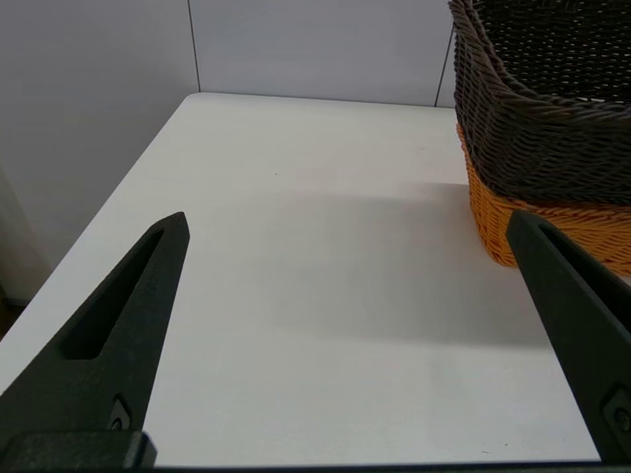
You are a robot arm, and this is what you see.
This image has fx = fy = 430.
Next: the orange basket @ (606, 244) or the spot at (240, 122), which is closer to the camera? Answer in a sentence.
Out of the orange basket @ (606, 244) and the spot at (240, 122), closest to the camera is the orange basket @ (606, 244).
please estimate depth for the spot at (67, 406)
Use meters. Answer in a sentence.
The depth of the spot at (67, 406) is 0.065 meters.
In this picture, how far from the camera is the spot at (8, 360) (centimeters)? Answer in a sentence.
The distance between the lens and the spot at (8, 360) is 29.6 centimeters.
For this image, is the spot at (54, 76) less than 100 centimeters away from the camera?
Yes
